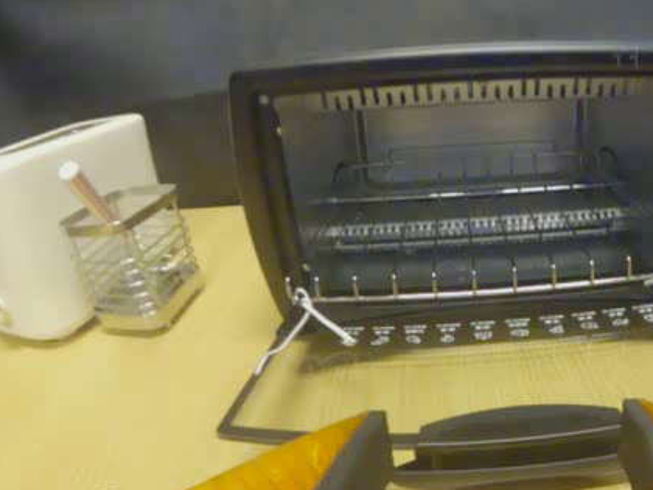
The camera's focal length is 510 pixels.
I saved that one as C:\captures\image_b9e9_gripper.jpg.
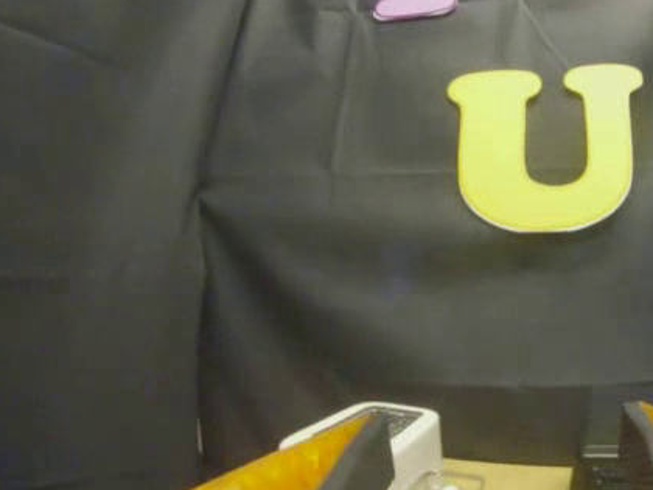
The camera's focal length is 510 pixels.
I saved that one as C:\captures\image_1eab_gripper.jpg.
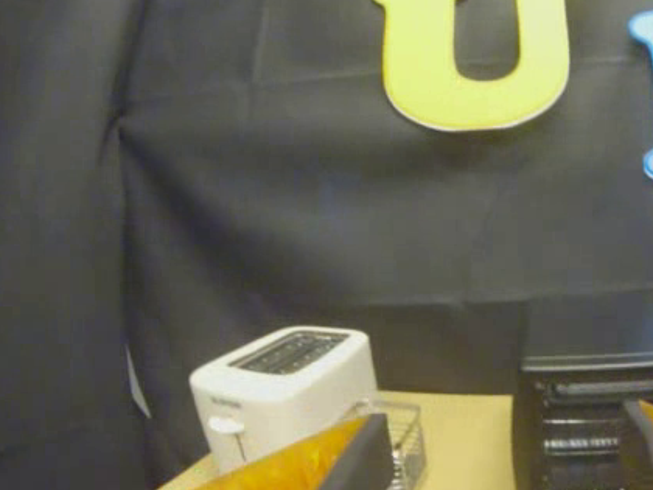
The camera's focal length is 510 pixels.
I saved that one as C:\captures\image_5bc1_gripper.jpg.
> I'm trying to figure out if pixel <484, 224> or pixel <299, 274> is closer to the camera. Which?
Pixel <484, 224> is nearer.
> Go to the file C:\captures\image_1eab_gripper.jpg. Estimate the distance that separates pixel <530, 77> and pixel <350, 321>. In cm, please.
Roughly 60.7 cm.
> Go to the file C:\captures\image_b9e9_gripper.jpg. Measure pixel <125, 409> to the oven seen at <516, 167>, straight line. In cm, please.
48.5 cm
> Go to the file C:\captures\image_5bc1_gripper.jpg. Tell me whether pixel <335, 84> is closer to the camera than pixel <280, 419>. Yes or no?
No.
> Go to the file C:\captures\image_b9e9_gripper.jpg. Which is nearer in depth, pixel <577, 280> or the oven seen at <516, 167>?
Going with pixel <577, 280>.
